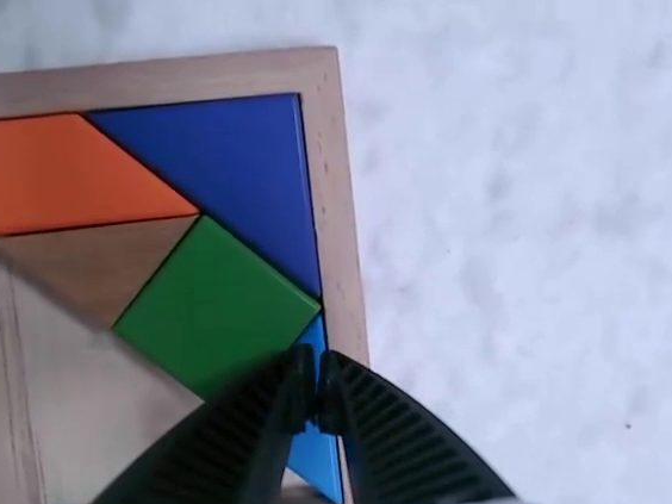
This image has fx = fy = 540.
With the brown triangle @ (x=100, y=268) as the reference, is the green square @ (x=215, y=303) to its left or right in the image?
Right.

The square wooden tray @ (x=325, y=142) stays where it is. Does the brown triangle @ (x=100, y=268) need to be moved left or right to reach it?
Right.

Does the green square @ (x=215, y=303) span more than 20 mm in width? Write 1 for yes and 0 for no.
1

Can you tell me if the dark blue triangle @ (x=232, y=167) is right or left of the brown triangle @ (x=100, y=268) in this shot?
Right.

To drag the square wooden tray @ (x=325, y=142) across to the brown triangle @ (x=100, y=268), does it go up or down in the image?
Down.

